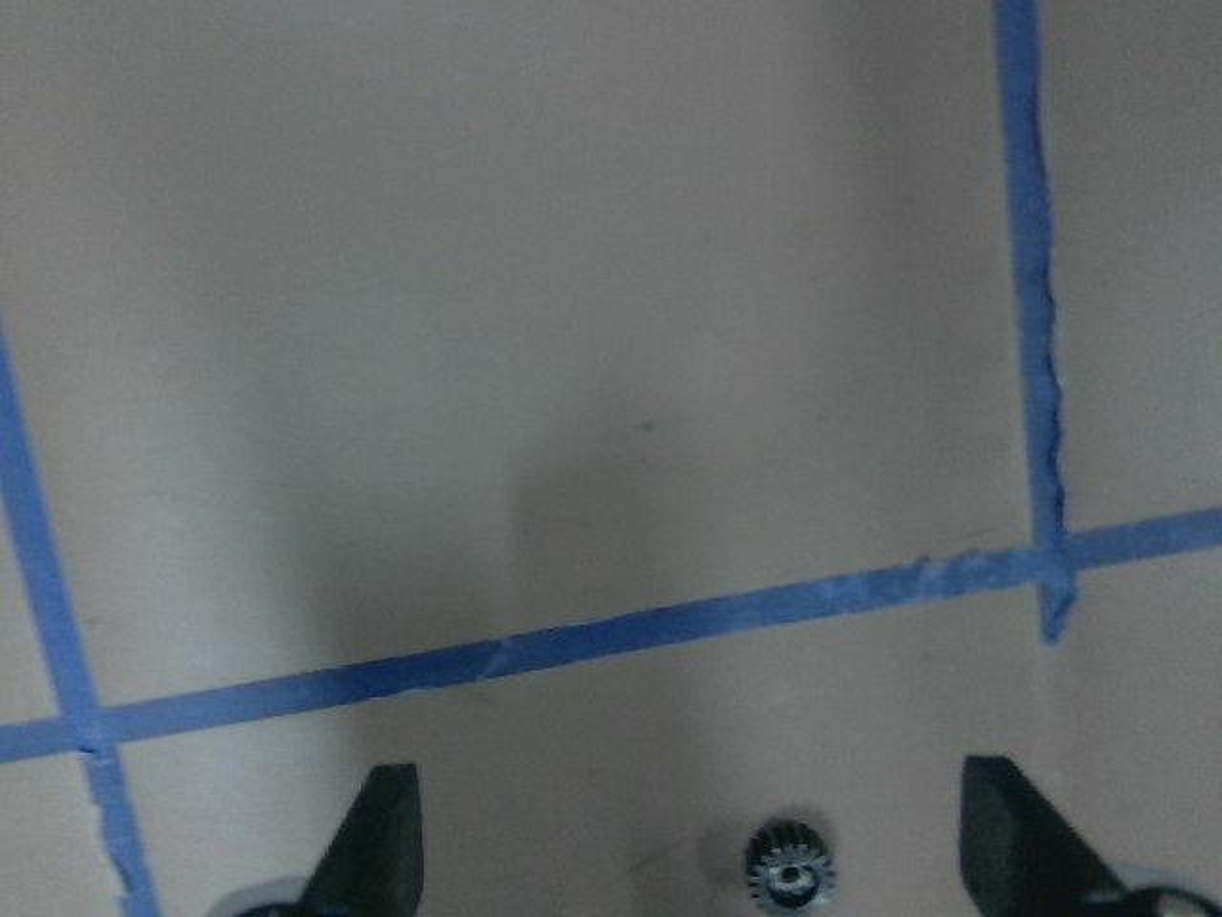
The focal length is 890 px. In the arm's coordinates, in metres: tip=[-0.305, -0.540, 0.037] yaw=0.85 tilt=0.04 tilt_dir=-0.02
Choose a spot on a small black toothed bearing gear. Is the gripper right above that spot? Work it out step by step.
Small black toothed bearing gear: at (791, 874)
Where the gripper would land: (662, 662)
Gap right in the picture ≈ 0.032 m
Gap up in the picture ≈ -0.057 m
Picture right, in the arm's axes = (cos(yaw), sin(yaw)) = (cos(0.85), sin(0.85)) = (0.660, 0.751)
Picture up, in the arm's axes = (-sin(yaw), cos(yaw)) = (-0.751, 0.660)
Move = gap right * picture right + gap up * picture up = 0.032 * (0.660, 0.751) + (-0.057) * (-0.751, 0.660) = (0.064, -0.014) m
Target = tip + move = (-0.305, -0.540) + (0.064, -0.014) = (-0.241, -0.554) m
Length of the move = sqrt(0.064^2 + (-0.014)^2) = 0.066 m
Lined up (within 0.02 m)? 0.066 >= 0.02, so no
